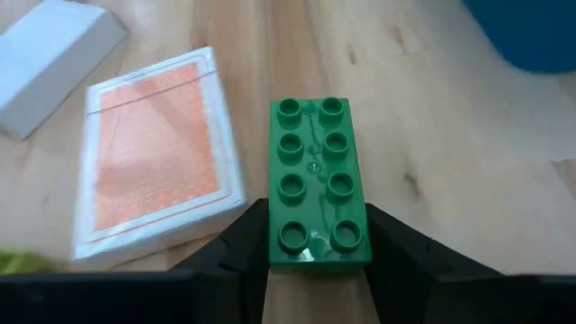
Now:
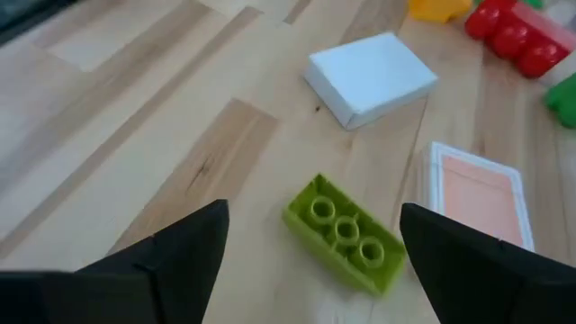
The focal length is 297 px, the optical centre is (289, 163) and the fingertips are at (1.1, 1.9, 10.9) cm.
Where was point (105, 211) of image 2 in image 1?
out of view
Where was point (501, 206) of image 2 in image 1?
[182, 102]
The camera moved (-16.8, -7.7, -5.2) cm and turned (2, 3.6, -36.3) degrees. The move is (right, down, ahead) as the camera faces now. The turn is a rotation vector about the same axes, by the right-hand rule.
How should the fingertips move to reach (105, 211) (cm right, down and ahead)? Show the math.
Same point in image 1: out of view, so can't triangulate
Estimated depth ≈ 15.3 cm
Right of the camera = (x - centre x) × depth / focal length = (105 - 289) × 15.3 / 297 = -9.5 cm
Down from the camera = (y - centre y) × depth / focal length = (211 - 163) × 15.3 / 297 = 2.5 cm
Offset = (right, down, depth) - fingertips = (-9.5, 2.5, 15.3) - (1.1, 1.9, 10.9) = (-10.6, 0.6, 4.4) cm
Between the fingers? no
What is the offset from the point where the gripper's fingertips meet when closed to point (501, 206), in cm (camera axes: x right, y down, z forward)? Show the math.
Same point in image 1: (182, 102)
Lens distortion: small
Corrected for the turn = (182, 102) rotated by (-2, -3.6, 36.3) degrees = (218, 53)
Shift in x = 218 - 501 = -283 px
Pixels from centre = 218 - 289 = -71 px
Depth = (focal length × move right - pixels from centre × move ahead) / shift = (297 × (-16.8) - (-71) × (-5.2)) / (-283) = (-4989.6 - 369.2) / (-283) = -5358.8 / (-283) = 18.9 cm
Right of the camera ≈ 13.7 cm
Down from the camera ≈ 2.8 cm
Offset = (right, down, depth) - fingertips = (13.7, 2.8, 18.9) - (1.1, 1.9, 10.9) = (12.6, 0.9, 8.0) cm
Between the fingers? no
